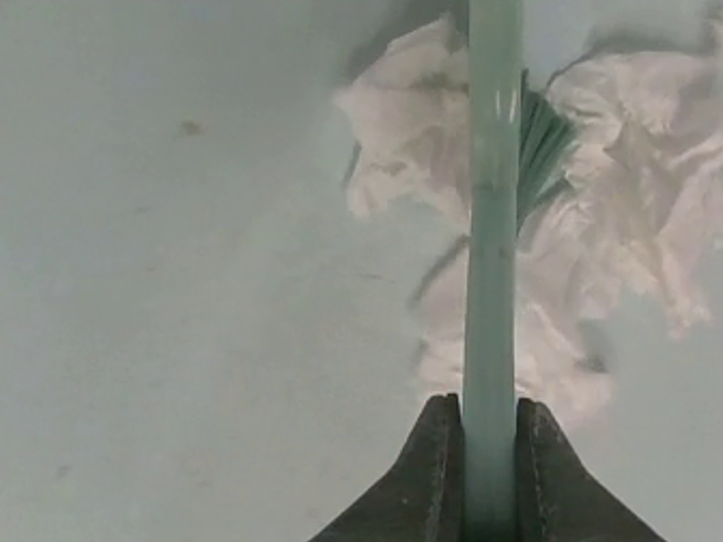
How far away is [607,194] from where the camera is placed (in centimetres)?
28.6

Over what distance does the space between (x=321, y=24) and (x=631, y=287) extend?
140mm

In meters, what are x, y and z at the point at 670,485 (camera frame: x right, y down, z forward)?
(0.126, 0.088, 0.327)

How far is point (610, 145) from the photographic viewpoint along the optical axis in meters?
0.280

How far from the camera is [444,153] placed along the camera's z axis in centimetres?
27.7

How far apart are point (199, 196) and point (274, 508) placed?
0.119 meters

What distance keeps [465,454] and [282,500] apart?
215mm

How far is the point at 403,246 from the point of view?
0.939 feet

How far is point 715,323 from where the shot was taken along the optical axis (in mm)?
305

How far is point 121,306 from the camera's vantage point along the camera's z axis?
11.26 inches

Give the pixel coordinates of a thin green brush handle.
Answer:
[491, 13]

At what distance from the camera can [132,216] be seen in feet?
0.909

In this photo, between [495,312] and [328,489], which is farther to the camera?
[328,489]

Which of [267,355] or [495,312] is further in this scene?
[267,355]

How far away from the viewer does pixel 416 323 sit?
0.970ft

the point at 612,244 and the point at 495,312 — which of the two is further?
the point at 612,244

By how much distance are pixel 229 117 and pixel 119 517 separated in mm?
148

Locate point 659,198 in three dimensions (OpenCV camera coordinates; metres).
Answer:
(0.105, -0.026, 0.288)

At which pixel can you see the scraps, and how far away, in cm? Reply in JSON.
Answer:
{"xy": [653, 164], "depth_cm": 28.4}
